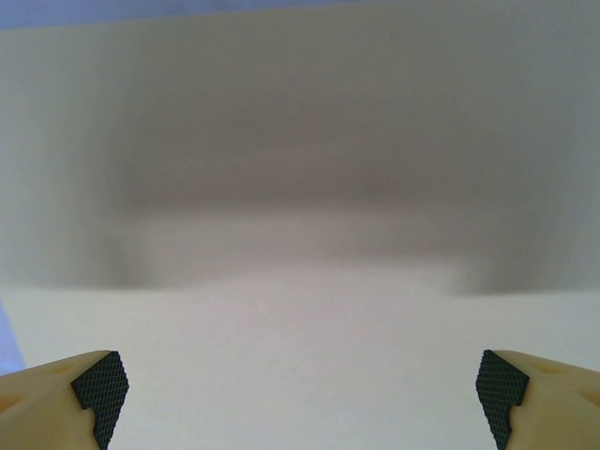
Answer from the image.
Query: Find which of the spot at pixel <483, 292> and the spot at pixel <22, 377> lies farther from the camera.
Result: the spot at pixel <483, 292>
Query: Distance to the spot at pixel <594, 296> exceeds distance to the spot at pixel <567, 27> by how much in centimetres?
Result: 2.4 cm
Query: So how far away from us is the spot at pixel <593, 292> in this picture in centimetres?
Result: 11.1 cm
